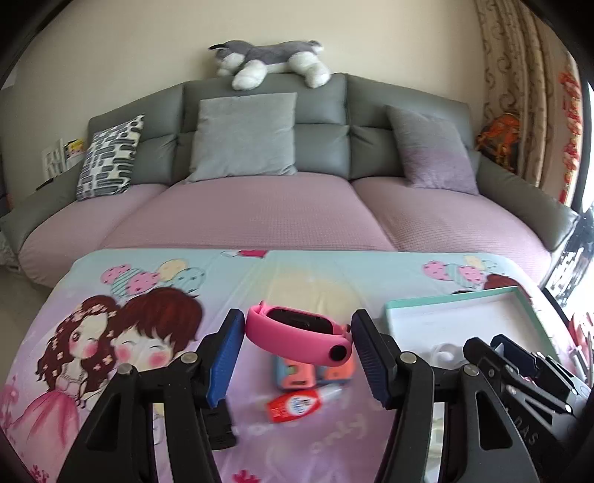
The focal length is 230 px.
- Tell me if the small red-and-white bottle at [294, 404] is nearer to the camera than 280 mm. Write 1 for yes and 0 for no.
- 1
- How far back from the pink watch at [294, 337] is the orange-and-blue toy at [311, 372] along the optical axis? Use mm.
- about 111 mm
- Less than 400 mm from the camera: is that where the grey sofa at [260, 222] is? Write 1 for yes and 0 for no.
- 0
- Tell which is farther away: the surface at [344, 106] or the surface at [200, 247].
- the surface at [344, 106]
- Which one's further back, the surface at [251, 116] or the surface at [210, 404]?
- the surface at [251, 116]
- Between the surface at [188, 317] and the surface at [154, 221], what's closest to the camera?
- the surface at [188, 317]
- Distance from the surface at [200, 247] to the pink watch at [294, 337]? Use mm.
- about 384 mm
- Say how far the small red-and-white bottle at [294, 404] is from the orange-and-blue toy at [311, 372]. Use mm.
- about 40 mm
